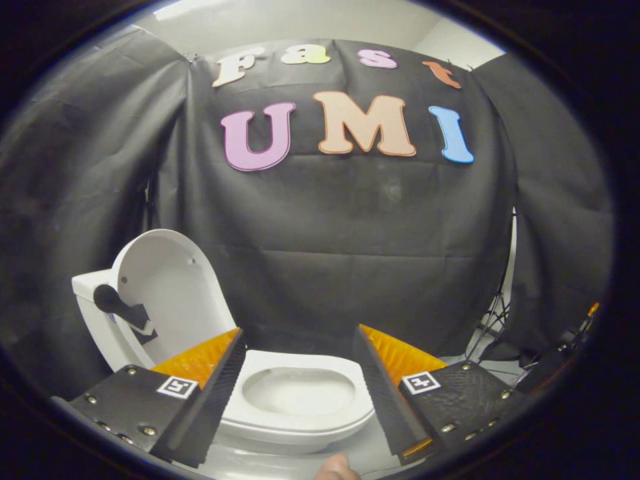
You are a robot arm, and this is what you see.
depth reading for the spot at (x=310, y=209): 74cm
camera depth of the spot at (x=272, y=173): 75cm
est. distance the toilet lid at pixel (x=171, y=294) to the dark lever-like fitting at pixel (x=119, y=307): 18cm
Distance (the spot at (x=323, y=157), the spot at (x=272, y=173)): 19cm
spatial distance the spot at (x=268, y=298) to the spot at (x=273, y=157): 60cm
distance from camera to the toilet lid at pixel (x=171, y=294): 40cm
